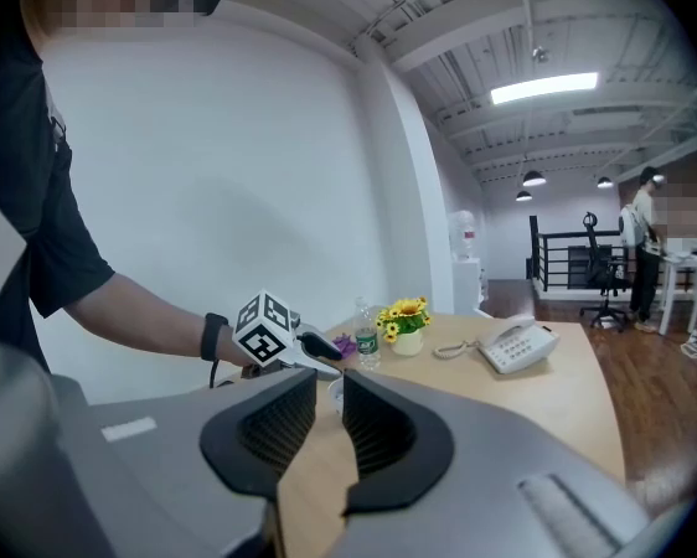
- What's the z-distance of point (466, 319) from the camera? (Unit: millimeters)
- About 733 mm.
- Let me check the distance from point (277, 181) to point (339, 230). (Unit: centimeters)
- About 38.5 cm.
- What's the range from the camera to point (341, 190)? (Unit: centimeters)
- About 97.0 cm.
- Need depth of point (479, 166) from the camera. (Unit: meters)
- About 3.813 m.
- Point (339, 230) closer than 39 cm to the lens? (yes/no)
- No.
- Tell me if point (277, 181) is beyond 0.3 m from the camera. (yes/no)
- Yes.
